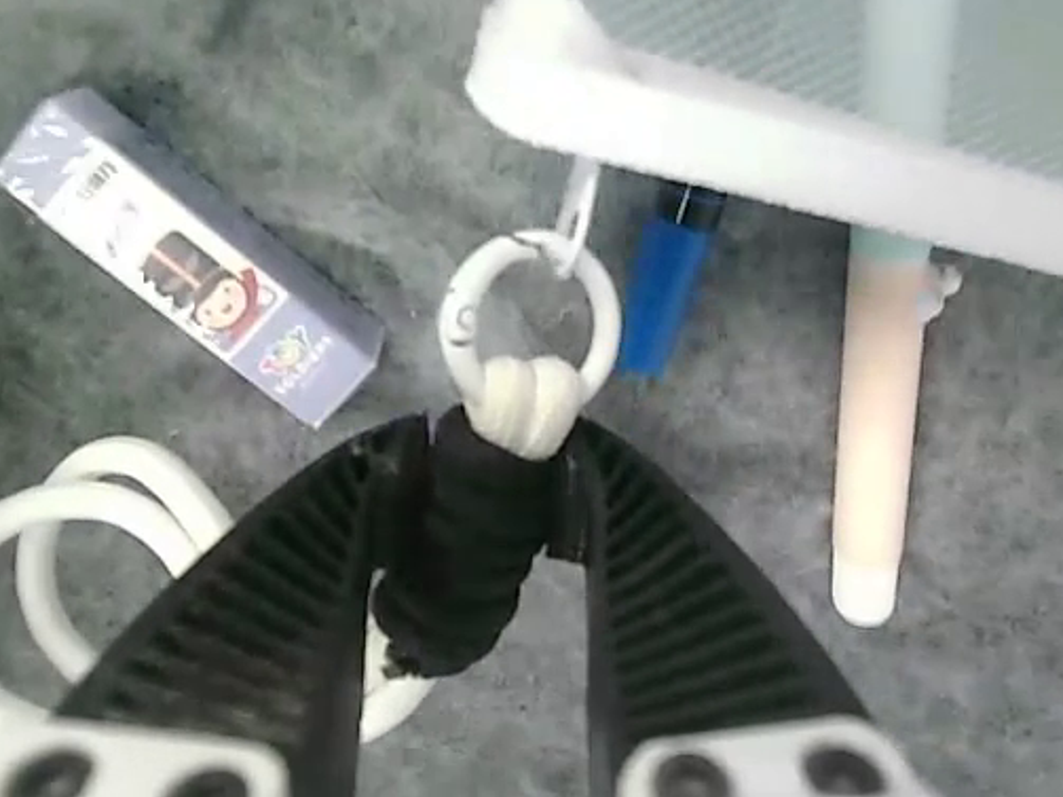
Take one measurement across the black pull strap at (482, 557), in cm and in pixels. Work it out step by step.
Real span ≈ 1.7 cm
Edges: (412, 532), (527, 574)
Apparent span = sqrt((527 - 412)^2 + (574 - 532)^2) = 122 px
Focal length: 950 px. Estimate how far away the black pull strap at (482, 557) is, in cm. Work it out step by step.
Distance from the camera = focal length * real span / apparent span = 950 * 1.7 / 122 = 13.2 cm
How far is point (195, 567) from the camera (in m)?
0.098
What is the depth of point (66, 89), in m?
0.146
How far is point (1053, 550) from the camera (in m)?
0.175
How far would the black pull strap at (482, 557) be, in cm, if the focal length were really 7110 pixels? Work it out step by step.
Distance from the camera = focal length * real span / apparent span = 7110 * 1.7 / 122 = 99.1 cm
